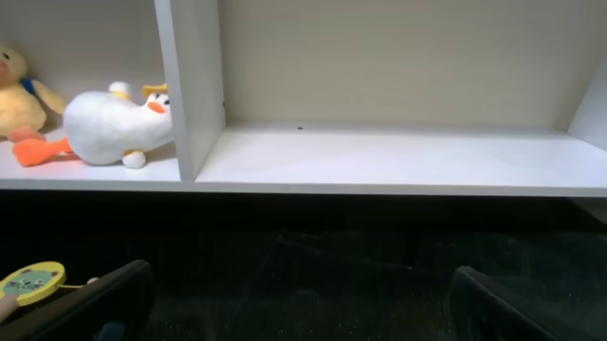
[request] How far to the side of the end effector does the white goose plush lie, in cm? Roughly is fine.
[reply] 20 cm to the left
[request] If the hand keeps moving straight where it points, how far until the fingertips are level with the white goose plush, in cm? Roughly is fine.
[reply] 23 cm
